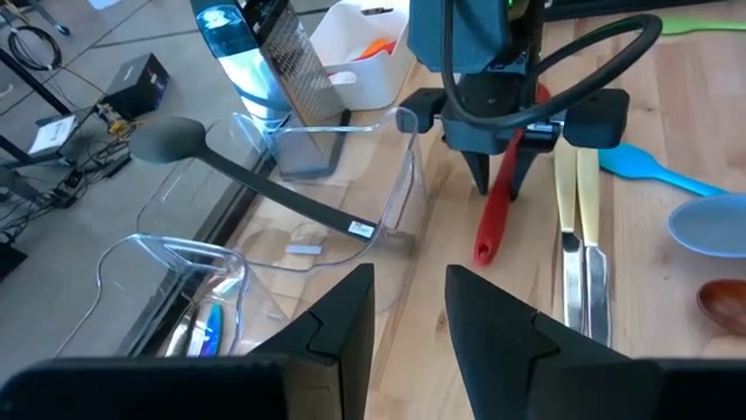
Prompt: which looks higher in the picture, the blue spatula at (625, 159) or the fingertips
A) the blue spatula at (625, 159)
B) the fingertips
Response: A

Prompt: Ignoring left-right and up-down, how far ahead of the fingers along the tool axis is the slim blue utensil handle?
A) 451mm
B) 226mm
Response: B

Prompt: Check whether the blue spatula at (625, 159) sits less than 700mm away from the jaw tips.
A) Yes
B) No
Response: A

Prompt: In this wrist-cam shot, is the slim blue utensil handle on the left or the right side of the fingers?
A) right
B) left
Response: A

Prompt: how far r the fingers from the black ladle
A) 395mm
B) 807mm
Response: A

